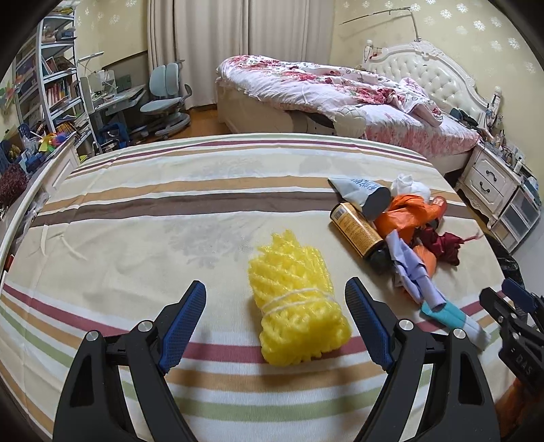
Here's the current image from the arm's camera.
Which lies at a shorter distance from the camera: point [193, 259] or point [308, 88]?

point [193, 259]

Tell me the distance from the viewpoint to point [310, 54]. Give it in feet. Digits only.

7.1

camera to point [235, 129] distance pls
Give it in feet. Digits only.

5.3

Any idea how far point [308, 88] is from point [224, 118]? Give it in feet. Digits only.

5.0

